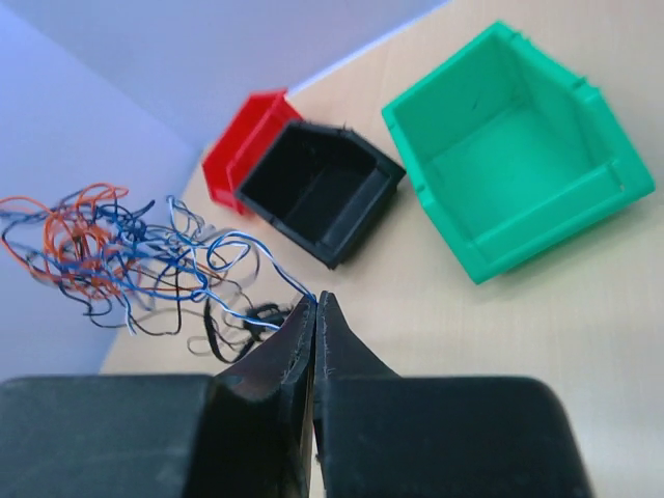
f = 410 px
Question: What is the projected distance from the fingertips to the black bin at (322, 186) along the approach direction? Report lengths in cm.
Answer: Roughly 31.0 cm

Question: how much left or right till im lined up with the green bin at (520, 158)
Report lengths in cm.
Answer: 16.1 cm to the right

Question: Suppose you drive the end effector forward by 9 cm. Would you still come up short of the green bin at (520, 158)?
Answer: Yes

